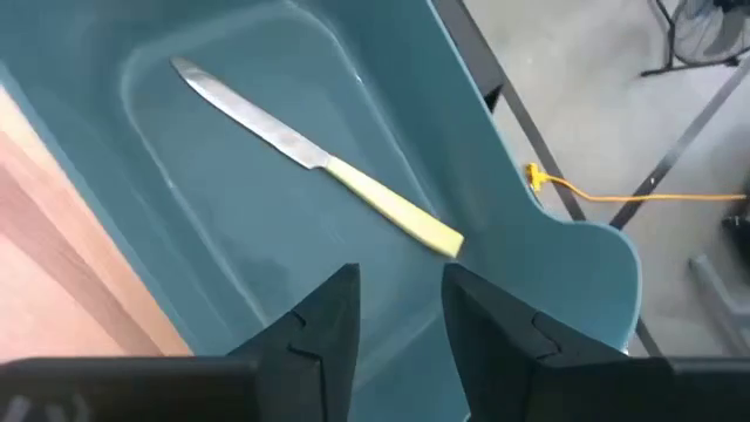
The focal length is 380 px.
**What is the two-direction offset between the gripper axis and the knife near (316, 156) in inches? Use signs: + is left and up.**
+1.8, +0.1

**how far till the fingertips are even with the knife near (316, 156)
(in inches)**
5.9

